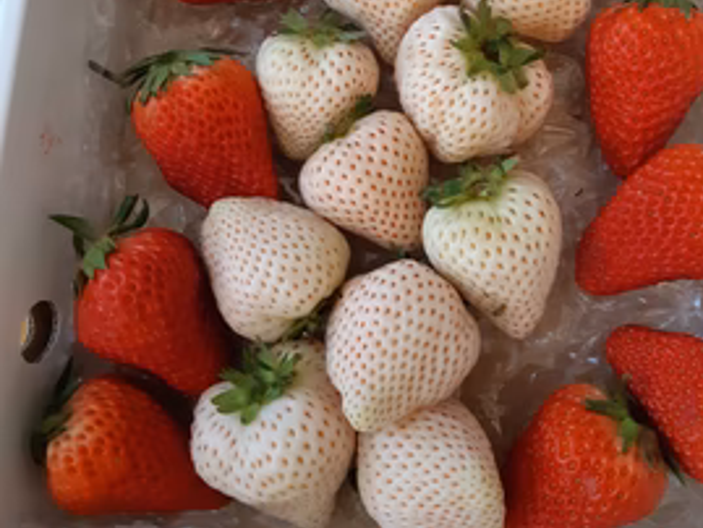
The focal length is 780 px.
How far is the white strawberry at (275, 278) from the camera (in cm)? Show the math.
Edge pixels: (202, 255), (349, 255)
Physical size ≈ 4.7 cm
Size in pixels = 349 - 202 = 147 px
Distance from the camera = focal length · physical size / size in pixels = 780 · 4.7 / 147 = 24.9 cm
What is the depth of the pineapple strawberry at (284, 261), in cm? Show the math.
Edge pixels: (202, 255), (349, 255)
Physical size ≈ 4.7 cm
Size in pixels = 349 - 202 = 147 px
Distance from the camera = focal length · physical size / size in pixels = 780 · 4.7 / 147 = 24.9 cm
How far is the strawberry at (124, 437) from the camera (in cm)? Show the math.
Edge pixels: (52, 499), (225, 499)
Physical size ≈ 5.2 cm
Size in pixels = 225 - 52 = 173 px
Distance from the camera = focal length · physical size / size in pixels = 780 · 5.2 / 173 = 23.4 cm
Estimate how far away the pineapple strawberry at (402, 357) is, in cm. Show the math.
Edge pixels: (330, 383), (473, 316)
Physical size ≈ 4.7 cm
Size in pixels = √((473 - 330)² + (383 - 316)²) = 158 px
Distance from the camera = focal length · physical size / size in pixels = 780 · 4.7 / 158 = 23.2 cm
